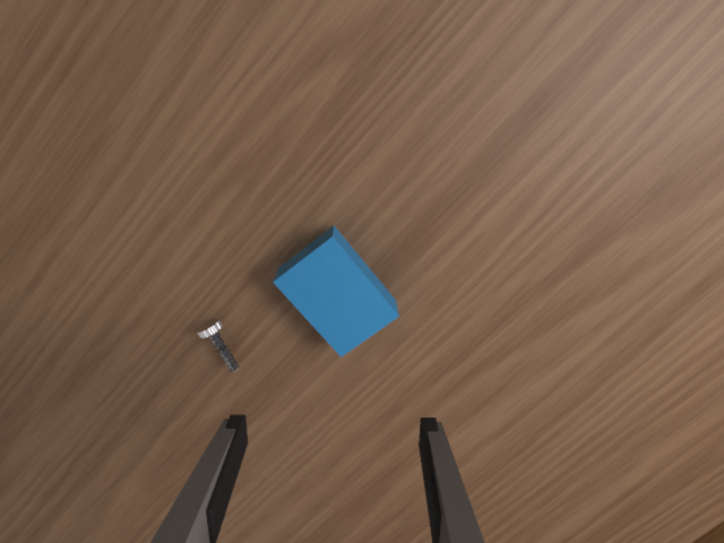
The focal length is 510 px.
[INFO] more distant: the point at <629, 151> or the point at <48, 441>: point at <48, 441>
[INFO] the block seen at <336, 292> range from camera (mm): 269
[INFO] the point at <296, 371> z-depth (mm): 310
[INFO] the bolt seen at <217, 342> range from camera (mm): 292
[INFO] distance between the block seen at <336, 292> and the bolt seen at <217, 342> (mm): 78
[INFO] viewer distance to the point at <167, 2> (mm): 241
[INFO] farther of the point at <377, 287> and the point at <417, 487>: point at <417, 487>
